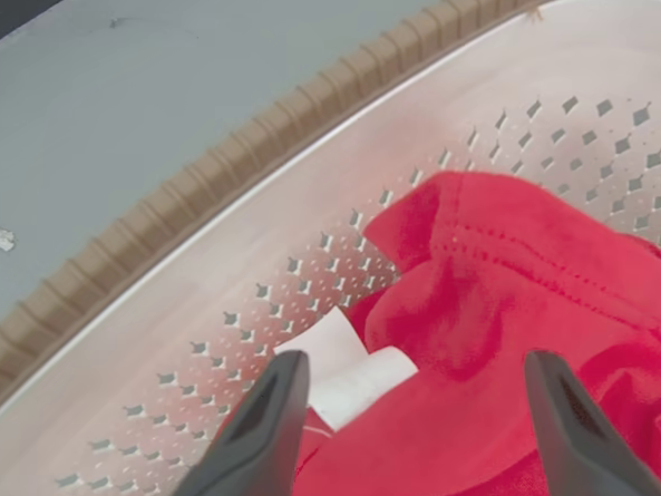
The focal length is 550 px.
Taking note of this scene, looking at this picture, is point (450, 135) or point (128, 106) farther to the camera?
point (128, 106)

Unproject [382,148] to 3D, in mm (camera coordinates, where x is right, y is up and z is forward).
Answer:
(16, 30, 170)

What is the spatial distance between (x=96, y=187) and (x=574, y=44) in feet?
0.827

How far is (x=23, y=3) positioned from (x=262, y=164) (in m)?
0.291

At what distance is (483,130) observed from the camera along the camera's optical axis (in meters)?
0.180

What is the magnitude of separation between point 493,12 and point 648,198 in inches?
3.29

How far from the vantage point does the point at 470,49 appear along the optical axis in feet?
0.509

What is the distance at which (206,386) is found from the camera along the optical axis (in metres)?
0.189

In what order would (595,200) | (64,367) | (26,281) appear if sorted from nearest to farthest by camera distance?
(64,367) → (595,200) → (26,281)

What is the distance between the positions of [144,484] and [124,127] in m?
0.207

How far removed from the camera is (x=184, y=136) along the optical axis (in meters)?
0.326

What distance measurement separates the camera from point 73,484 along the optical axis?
170 mm

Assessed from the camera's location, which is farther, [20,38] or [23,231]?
[20,38]

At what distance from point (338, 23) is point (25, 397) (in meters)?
0.286

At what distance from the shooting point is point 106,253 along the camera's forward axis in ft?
0.432

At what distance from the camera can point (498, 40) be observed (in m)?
0.154

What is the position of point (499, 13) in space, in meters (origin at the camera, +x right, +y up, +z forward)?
(0.046, 0.064, 0.150)

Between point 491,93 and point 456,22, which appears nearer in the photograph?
point 456,22

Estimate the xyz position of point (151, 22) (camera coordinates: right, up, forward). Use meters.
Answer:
(-0.104, 0.134, 0.360)

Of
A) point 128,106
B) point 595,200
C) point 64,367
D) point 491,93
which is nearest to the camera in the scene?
point 64,367

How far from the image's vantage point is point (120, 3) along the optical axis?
367 millimetres

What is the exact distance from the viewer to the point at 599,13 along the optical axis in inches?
5.73

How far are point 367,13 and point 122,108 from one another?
0.510 ft
